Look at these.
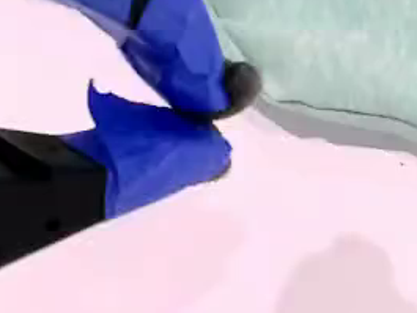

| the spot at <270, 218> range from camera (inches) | 7.6 |
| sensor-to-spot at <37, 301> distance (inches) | 8.8 |
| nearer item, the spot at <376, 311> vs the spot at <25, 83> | spot at <376, 311> |
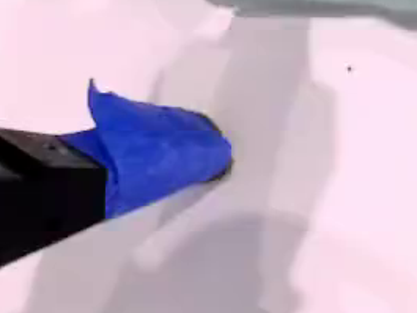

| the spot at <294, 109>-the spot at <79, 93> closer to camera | spot at <294, 109> |
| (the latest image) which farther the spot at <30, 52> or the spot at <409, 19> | spot at <30, 52> |
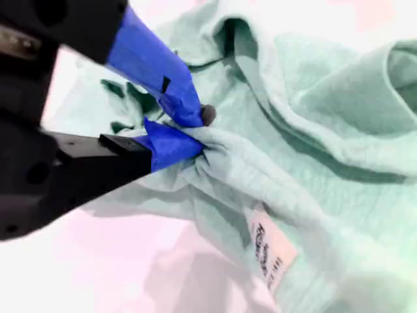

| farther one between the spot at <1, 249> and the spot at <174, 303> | spot at <1, 249> |
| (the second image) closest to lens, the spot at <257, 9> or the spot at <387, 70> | spot at <387, 70> |
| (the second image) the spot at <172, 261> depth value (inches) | 6.5 |
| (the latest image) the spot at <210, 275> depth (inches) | 5.5 |
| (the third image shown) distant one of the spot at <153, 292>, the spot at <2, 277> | spot at <2, 277> |
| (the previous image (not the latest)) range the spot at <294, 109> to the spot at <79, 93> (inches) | 2.7 |
